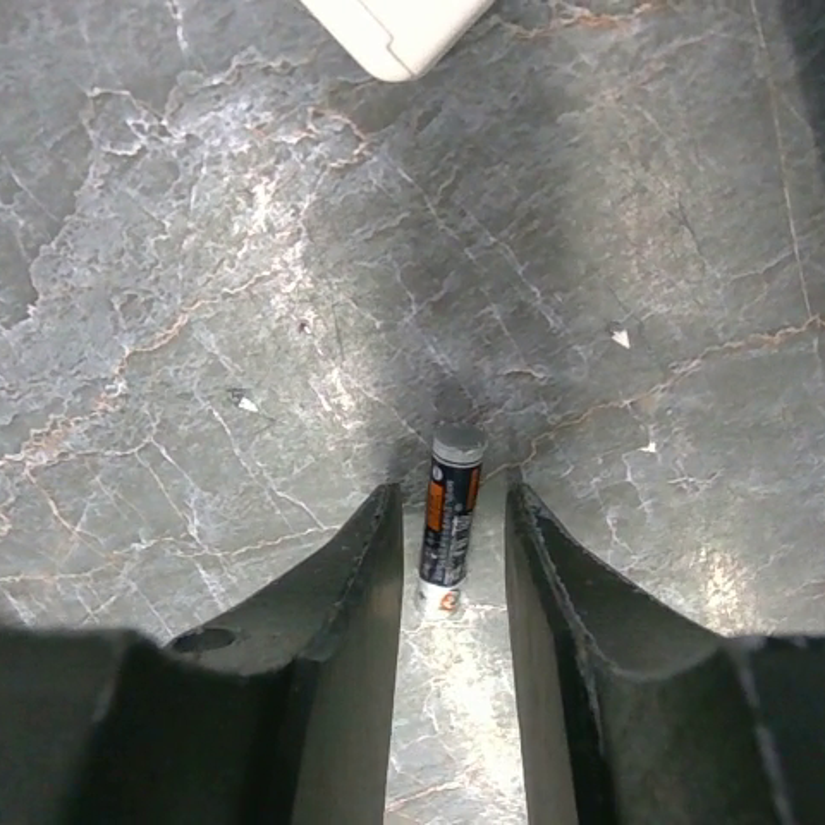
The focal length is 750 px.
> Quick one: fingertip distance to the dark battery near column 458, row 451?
0.5 in
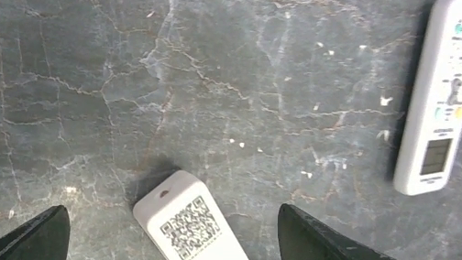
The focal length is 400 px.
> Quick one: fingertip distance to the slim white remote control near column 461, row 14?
9.0 in
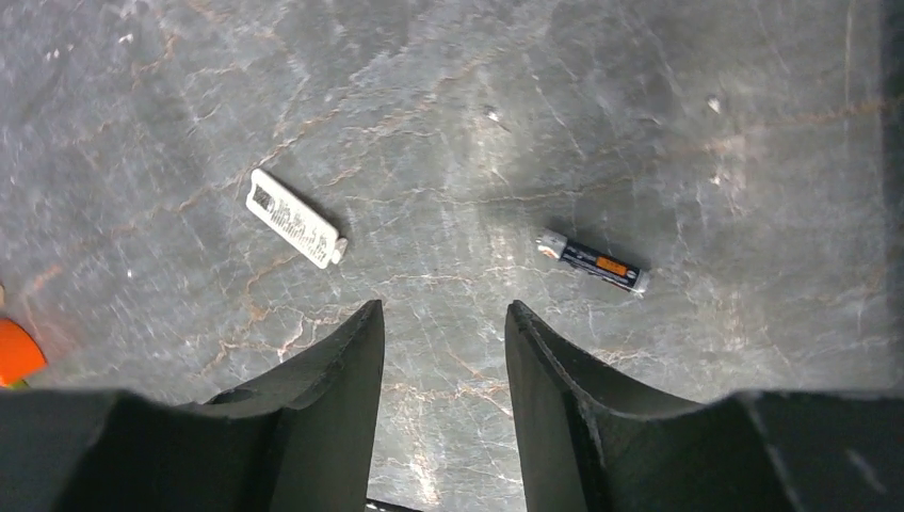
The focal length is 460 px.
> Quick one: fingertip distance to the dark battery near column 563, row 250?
2.1 in
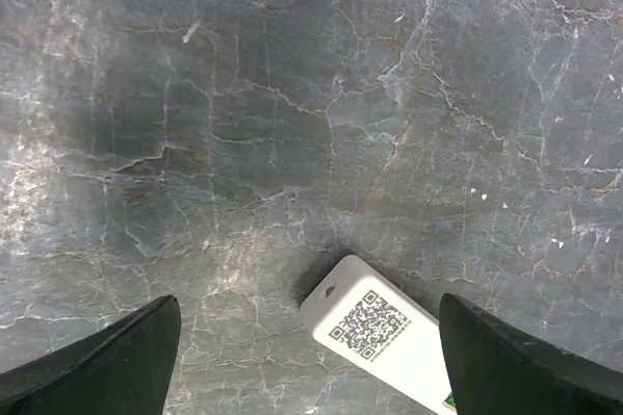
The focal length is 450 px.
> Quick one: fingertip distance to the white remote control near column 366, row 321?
1.6 in
